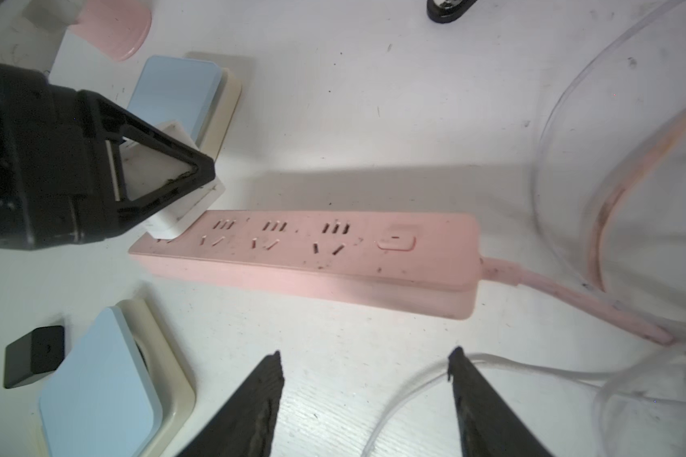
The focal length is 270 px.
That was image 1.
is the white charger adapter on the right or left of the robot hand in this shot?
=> left
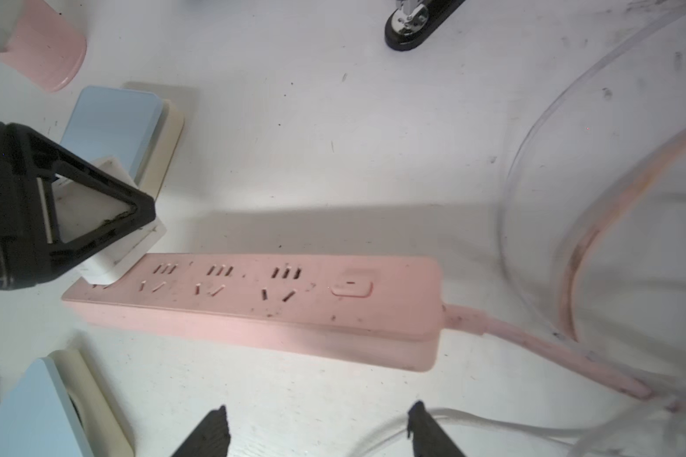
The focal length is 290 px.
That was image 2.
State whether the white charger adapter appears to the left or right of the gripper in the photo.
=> left
